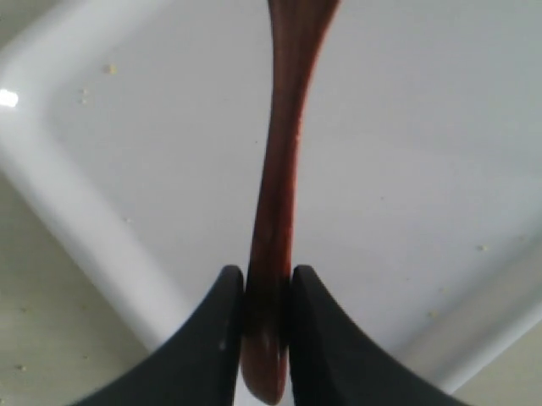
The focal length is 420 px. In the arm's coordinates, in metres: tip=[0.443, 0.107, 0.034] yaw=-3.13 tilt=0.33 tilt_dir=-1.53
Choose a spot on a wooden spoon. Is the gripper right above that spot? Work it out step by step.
Wooden spoon: at (277, 169)
Spot straight below the gripper: (267, 295)
Offset right in the image ≈ 0.001 m
Offset up in the image ≈ 0.036 m
Image right, in the arm's axes = (cos(yaw), sin(yaw)) = (cos(-3.13), sin(-3.13)) = (-1.000, -0.012)
Image up, in the arm's axes = (-sin(yaw), cos(yaw)) = (0.012, -1.000)
Move = offset right · image right + offset up · image up = 0.001 · (-1.000, -0.012) + 0.036 · (0.012, -1.000) = (-0.001, -0.036) m
Target = tip + move = (0.443, 0.107) + (-0.001, -0.036) = (0.442, 0.071) m
Length of the move = √((-0.001)² + (-0.036)²) = 0.036 m
Lined up (within 0.02 m)? 0.036 ≥ 0.02, so no
